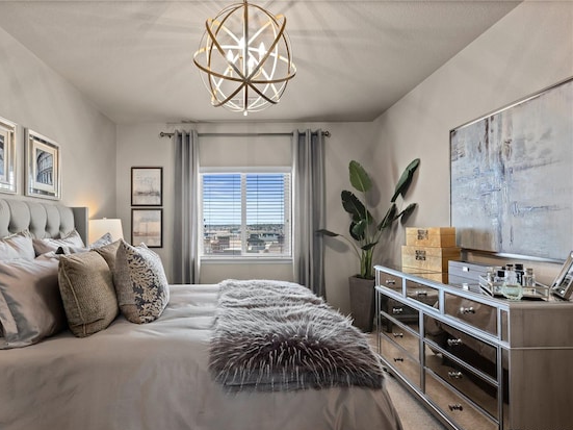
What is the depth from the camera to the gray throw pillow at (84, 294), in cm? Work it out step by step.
Edge pixels: (79, 252), (96, 332)
Actual span across the view ≈ 36.8 cm
Span in the image = √((96 - 79)² + (332 - 252)²) = 82 px
Focal length ≈ 330 px
Distance = focal length × actual span / span in the image = 330 × 36.8 / 82 = 148.1 cm
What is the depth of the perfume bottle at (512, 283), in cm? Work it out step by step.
Edge pixels: (511, 265), (511, 300)
Actual span across the view ≈ 16.3 cm
Span in the image = 300 - 265 = 35 px
Distance = focal length × actual span / span in the image = 330 × 16.3 / 35 = 153.7 cm
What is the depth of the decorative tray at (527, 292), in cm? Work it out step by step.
Edge pixels: (479, 285), (550, 294)
Actual span across the view ≈ 35.0 cm
Span in the image = √((550 - 479)² + (294 - 285)²) = 72 px
Distance = focal length × actual span / span in the image = 330 × 35.0 / 72 = 160.4 cm
